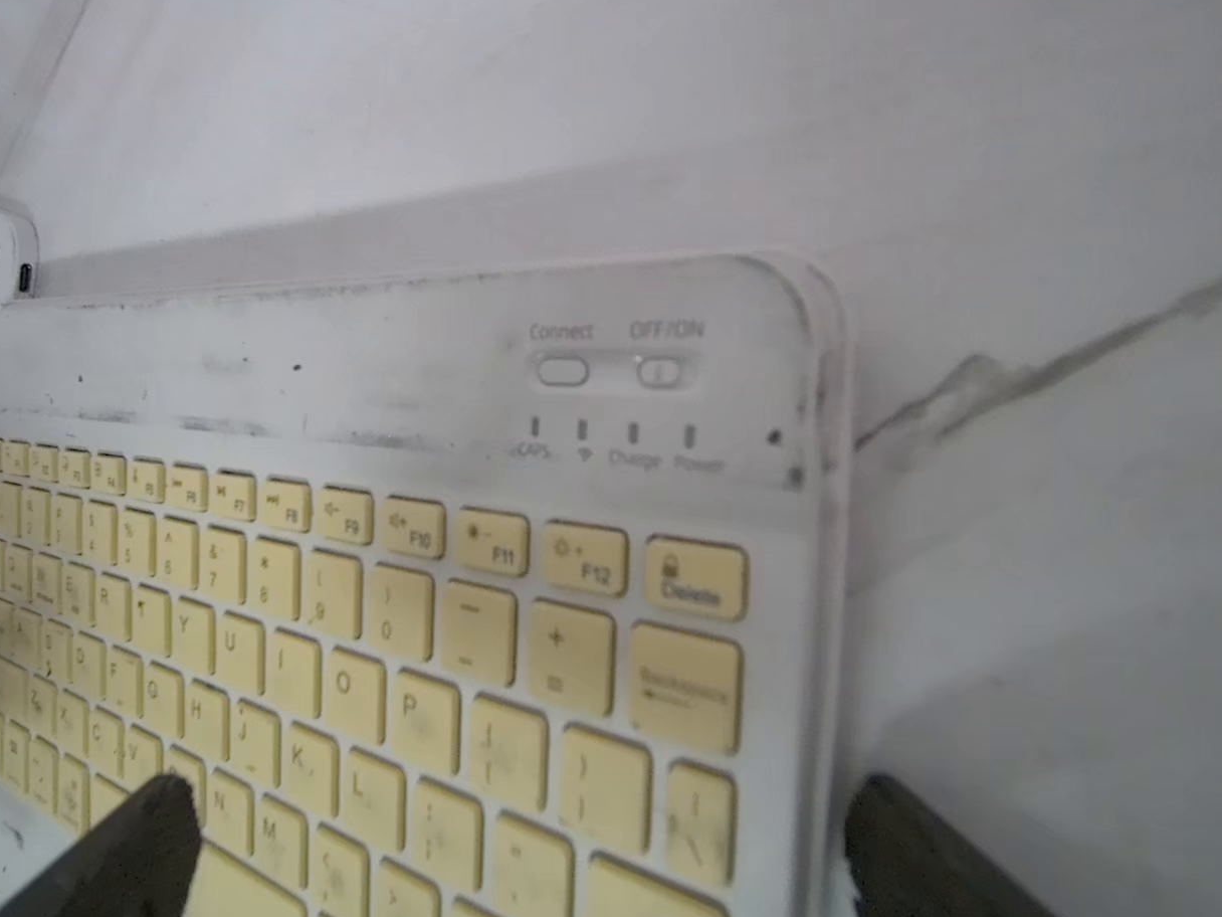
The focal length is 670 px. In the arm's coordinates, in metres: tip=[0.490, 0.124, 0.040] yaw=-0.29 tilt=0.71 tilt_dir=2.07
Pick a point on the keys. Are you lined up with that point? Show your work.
Keys: pixel (410, 640)
Going straight down, the gripper lands at: (552, 795)
Offset right in the image ≈ -0.029 m
Offset up in the image ≈ 0.019 m
Image right, in the arm's axes = (cos(yaw), sin(yaw)) = (cos(-0.29), sin(-0.29)) = (0.958, -0.286)
Image up, in the arm's axes = (-sin(yaw), cos(yaw)) = (0.286, 0.958)
Move = offset right × image right + offset up × image up = -0.029 × (0.958, -0.286) + 0.019 × (0.286, 0.958) = (-0.022, 0.026) m
Target = tip + move = (0.490, 0.124) + (-0.022, 0.026) = (0.468, 0.150) m
Length of the move = √((-0.022)² + 0.026²) = 0.034 m
Lined up (within 0.02 m)? 0.034 ≥ 0.02, so no
